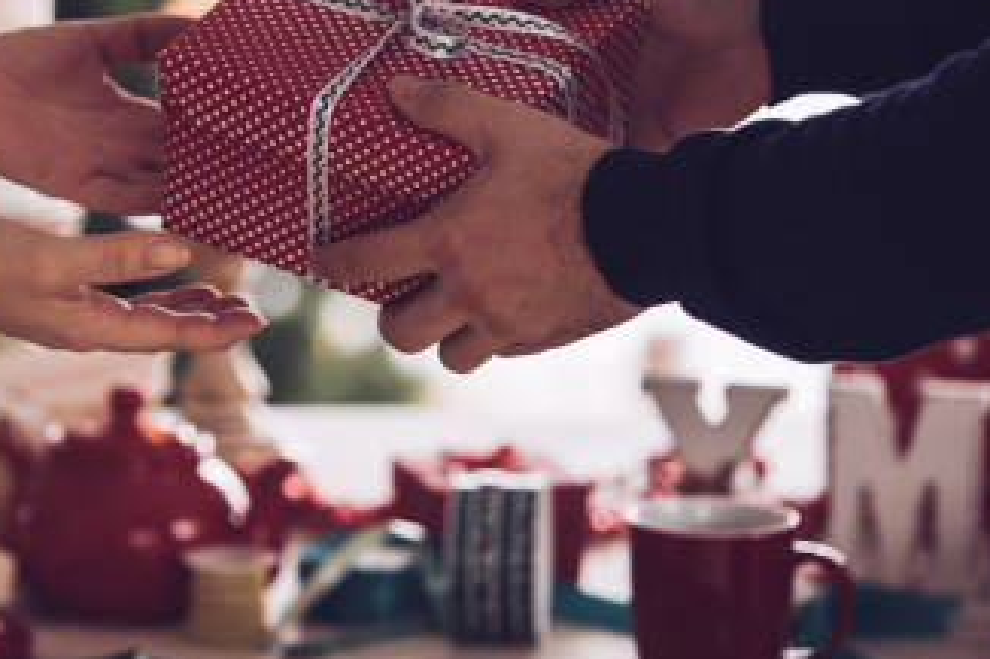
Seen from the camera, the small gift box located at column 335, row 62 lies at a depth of 124 cm.
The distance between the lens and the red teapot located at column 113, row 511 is 144 cm.
